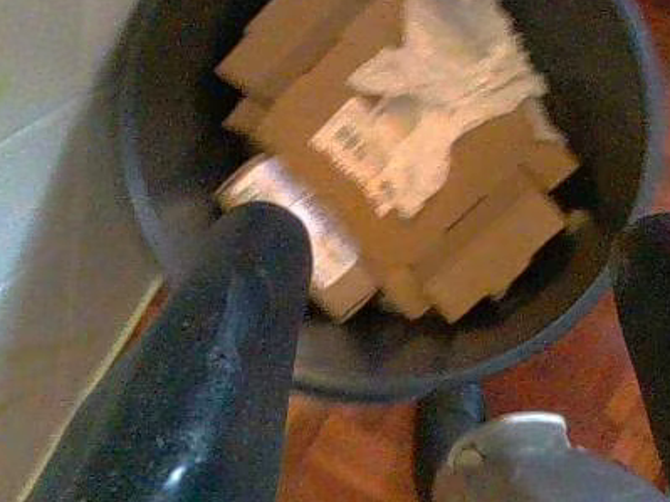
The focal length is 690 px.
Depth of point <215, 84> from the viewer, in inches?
17.6 inches
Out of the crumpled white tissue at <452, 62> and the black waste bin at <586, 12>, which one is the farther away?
The crumpled white tissue
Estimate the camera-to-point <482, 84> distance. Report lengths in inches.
18.9 inches
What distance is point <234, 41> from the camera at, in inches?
17.2 inches
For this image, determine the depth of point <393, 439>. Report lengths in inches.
25.8 inches
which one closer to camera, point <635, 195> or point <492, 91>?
Point <635, 195>
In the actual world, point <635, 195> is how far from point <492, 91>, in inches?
5.8 inches
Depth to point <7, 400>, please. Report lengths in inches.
19.3 inches
